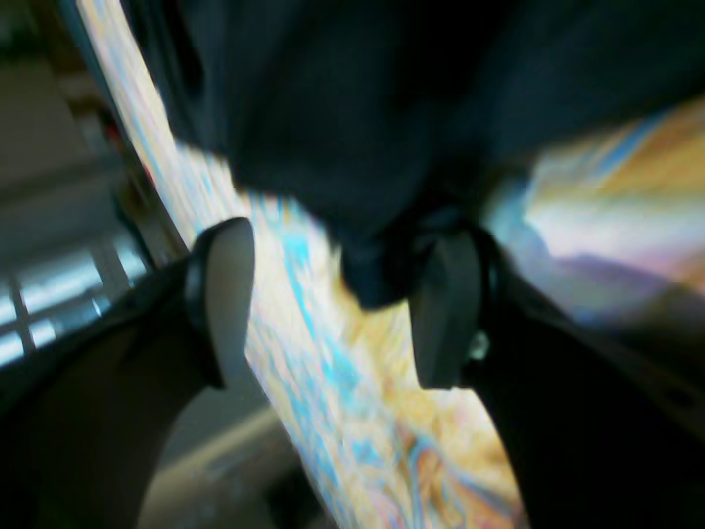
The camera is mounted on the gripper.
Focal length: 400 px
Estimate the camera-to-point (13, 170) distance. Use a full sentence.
In camera coordinates, point (13, 170) has a depth of 9.1 feet.
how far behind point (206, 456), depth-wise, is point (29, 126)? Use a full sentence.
Point (29, 126) is more remote from the camera than point (206, 456) by 2.1 feet.
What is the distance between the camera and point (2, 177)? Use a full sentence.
In this image, the depth of point (2, 177) is roughly 9.0 feet.
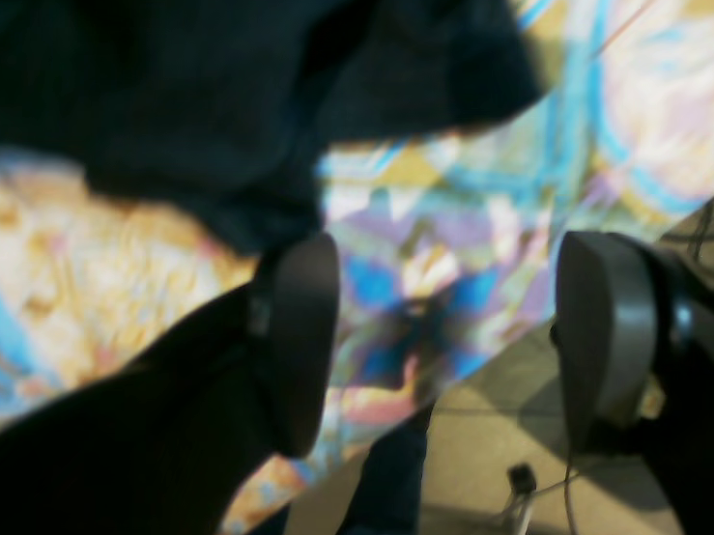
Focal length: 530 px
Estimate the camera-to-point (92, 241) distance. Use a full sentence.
In camera coordinates, point (92, 241) has a depth of 0.6 feet.
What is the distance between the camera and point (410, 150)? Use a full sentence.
In this image, the depth of point (410, 150) is roughly 0.5 feet.
